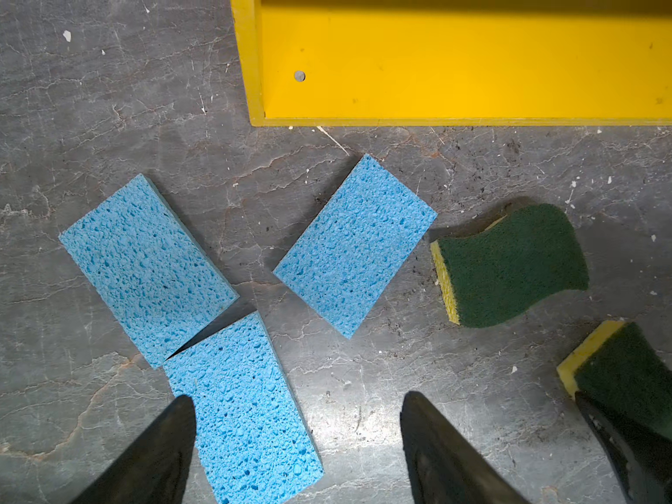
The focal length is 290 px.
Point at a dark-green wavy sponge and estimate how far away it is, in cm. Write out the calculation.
Position in the image: (516, 267)
Edges: (441, 292), (577, 240)
Span in pixels = √((577 - 441)² + (292 - 240)²) = 146 px
Actual span ≈ 11.5 cm
Depth = focal length · actual span / span in pixels = 290 · 11.5 / 146 = 22.8 cm
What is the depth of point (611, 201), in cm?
26.9
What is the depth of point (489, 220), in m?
0.259
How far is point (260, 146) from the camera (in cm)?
25.3
